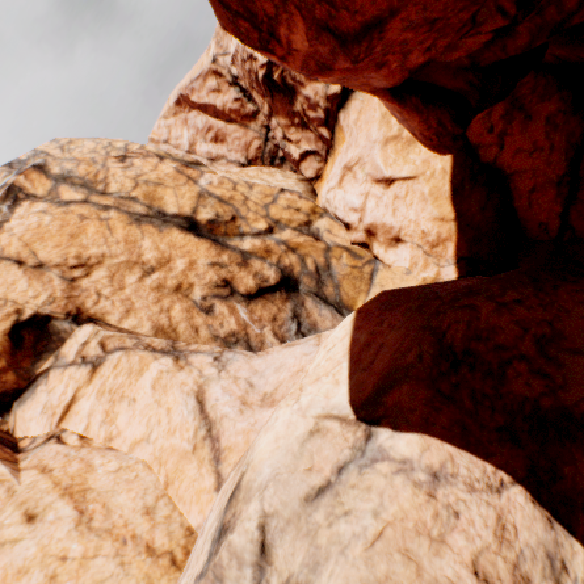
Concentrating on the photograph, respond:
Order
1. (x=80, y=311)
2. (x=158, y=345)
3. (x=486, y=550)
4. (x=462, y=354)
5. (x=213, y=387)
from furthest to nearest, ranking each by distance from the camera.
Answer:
(x=80, y=311), (x=158, y=345), (x=213, y=387), (x=462, y=354), (x=486, y=550)

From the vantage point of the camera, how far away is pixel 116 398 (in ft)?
38.5

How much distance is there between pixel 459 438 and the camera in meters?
3.81

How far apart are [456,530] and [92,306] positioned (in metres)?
14.6

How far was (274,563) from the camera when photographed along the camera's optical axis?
359cm

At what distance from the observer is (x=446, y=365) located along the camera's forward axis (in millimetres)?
4097

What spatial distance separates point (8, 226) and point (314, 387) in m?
17.3

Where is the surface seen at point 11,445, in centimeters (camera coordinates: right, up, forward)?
(-788, -429, 1170)

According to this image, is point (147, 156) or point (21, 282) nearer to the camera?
point (21, 282)

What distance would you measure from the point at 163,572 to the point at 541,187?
56.8ft

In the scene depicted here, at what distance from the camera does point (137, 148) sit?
22.7 m

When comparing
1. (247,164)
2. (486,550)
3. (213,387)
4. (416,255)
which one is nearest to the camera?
(486,550)

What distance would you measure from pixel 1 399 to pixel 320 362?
13491mm

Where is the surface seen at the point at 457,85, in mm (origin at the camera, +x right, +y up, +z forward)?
(3570, 4469, 9053)

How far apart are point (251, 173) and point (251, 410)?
2655 cm

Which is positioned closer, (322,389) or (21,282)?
(322,389)

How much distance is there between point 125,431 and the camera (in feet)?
36.1

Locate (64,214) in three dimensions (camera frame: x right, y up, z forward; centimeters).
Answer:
(-973, 333, 1761)

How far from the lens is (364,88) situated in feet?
29.8

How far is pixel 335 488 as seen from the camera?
3.69 meters

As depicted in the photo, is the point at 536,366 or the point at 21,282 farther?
the point at 21,282

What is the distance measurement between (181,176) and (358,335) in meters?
19.0

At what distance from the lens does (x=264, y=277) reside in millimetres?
19194
